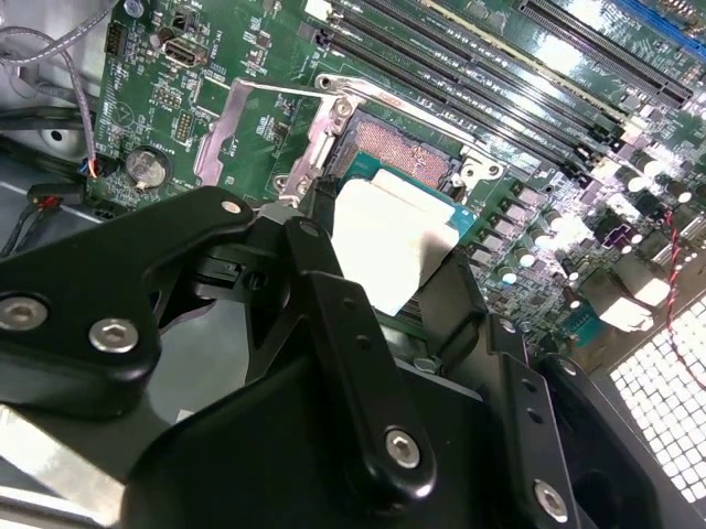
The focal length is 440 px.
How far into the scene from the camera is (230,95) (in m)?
0.154

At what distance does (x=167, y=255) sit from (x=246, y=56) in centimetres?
14.6

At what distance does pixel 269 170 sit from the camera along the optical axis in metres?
0.227

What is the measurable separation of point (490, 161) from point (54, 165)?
239mm

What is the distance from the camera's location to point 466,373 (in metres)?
0.111

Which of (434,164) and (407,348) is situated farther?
(407,348)

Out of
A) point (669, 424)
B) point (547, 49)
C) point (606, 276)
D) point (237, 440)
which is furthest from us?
point (606, 276)

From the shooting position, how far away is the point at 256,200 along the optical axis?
0.778 ft

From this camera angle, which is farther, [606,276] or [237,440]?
[606,276]

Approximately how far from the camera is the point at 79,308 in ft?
0.213

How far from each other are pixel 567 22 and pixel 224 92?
0.154 m

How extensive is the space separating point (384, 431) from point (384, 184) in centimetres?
10.4

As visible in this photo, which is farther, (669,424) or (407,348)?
(407,348)

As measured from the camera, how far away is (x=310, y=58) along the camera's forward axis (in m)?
0.196

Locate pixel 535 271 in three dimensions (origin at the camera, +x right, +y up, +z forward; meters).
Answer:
(0.108, -0.006, 0.255)

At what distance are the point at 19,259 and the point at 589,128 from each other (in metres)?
0.223

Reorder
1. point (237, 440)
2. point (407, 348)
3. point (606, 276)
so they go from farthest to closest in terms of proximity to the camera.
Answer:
point (407, 348)
point (606, 276)
point (237, 440)

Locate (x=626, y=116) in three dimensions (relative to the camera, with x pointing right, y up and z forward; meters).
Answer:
(0.118, 0.063, 0.186)

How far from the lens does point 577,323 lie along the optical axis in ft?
0.888

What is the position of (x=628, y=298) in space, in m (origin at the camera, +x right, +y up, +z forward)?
(0.147, -0.019, 0.231)

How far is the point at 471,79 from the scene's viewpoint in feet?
0.642

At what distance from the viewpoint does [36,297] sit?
6.3 cm

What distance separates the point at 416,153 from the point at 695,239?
0.152 m
